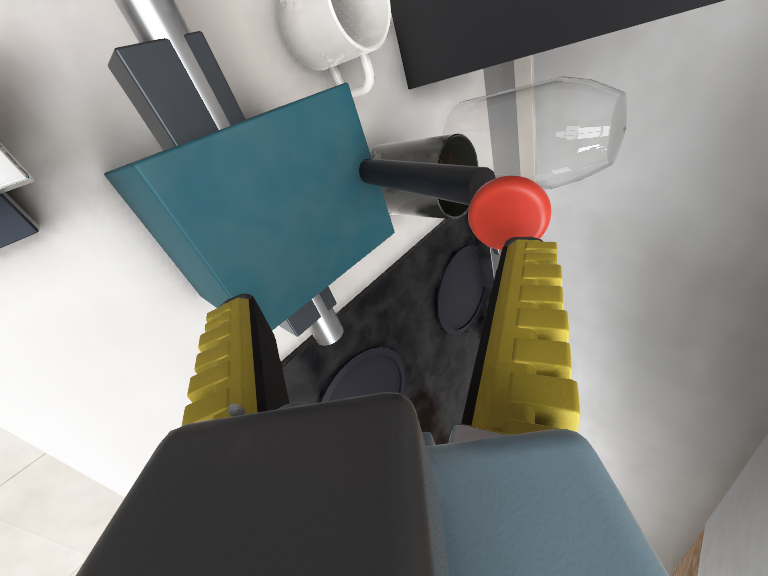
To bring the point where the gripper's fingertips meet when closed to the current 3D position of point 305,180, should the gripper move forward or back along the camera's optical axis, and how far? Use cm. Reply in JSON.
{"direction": "forward", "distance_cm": 10.6}

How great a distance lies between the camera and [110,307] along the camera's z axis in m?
0.298

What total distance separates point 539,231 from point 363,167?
0.180 m

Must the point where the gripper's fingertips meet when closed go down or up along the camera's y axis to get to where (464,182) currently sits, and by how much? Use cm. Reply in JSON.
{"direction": "up", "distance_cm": 6.2}

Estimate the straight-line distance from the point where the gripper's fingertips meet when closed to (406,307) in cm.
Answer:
45.9

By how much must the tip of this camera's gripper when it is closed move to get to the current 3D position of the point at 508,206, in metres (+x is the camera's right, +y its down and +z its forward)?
(0.057, -0.038, -0.003)

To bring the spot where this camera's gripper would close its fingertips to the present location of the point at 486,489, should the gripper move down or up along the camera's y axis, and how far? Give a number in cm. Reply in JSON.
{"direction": "down", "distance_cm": 2.5}

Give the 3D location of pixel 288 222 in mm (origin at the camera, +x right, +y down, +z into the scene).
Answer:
(-74, -51, 246)

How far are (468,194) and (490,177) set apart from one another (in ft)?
0.058

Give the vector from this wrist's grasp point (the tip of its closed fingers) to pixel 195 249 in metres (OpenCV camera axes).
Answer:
(-0.120, -0.027, 0.062)

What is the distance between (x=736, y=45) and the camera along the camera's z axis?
56.6 centimetres

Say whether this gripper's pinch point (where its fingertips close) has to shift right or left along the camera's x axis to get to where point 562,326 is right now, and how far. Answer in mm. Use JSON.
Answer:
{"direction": "right", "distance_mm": 47}

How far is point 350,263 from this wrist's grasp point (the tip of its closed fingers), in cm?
16.1

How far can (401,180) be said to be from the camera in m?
0.231

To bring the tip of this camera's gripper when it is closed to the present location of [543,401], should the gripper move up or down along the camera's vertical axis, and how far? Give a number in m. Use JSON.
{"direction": "down", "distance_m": 0.020}

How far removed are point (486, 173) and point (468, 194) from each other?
0.016m

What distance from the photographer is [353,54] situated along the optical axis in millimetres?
337

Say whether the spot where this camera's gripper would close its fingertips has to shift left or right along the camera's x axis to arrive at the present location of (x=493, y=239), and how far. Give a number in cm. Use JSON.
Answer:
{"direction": "right", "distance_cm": 5.5}

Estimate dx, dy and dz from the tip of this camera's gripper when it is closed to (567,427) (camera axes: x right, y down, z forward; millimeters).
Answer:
(39, 26, -78)

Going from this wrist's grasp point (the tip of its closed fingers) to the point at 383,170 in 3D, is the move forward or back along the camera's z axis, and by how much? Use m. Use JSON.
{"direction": "forward", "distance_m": 0.107}
